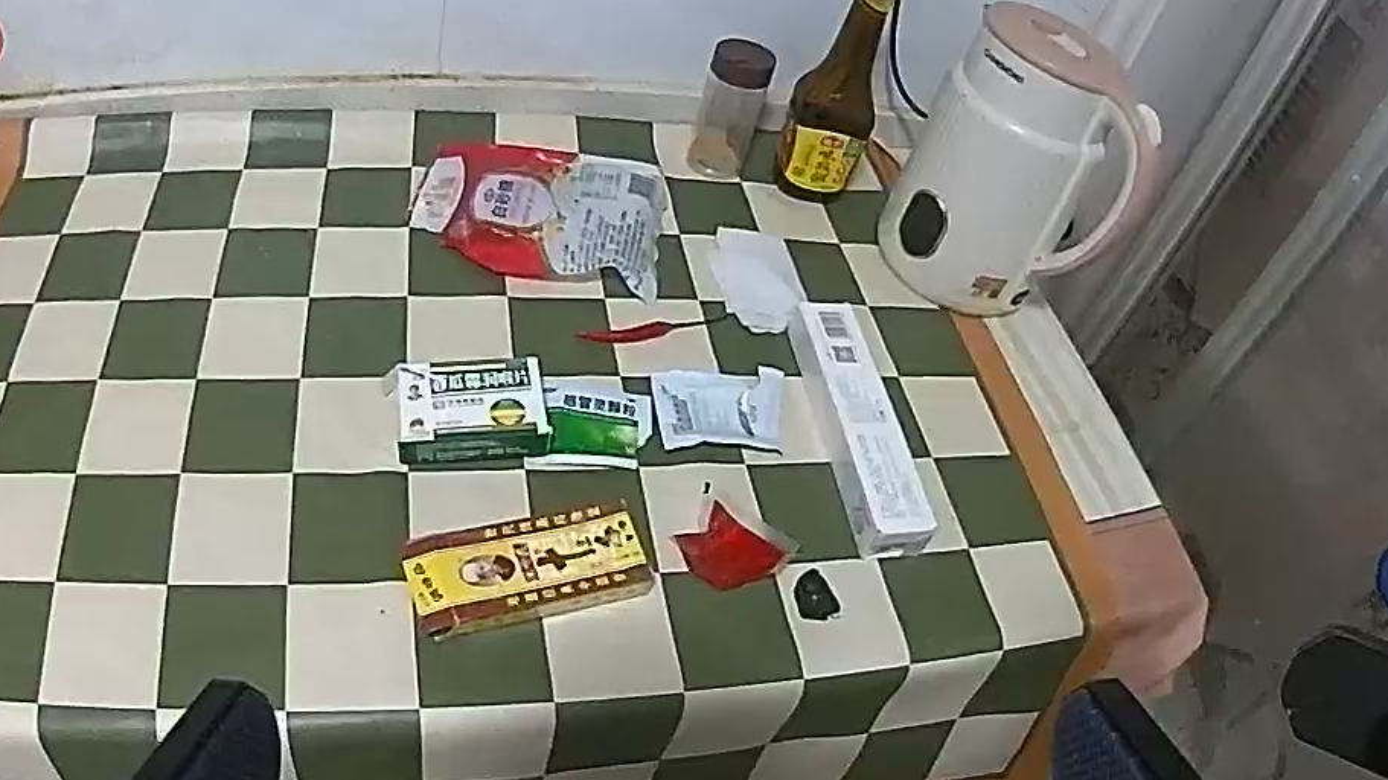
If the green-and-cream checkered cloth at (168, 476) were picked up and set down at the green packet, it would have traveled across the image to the right.
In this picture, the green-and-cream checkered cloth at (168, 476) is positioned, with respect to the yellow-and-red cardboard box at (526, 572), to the left.
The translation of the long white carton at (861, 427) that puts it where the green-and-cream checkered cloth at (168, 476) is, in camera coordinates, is 18 inches left, 1 inch down and 4 inches back.
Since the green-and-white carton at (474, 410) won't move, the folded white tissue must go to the left in the image to meet it.
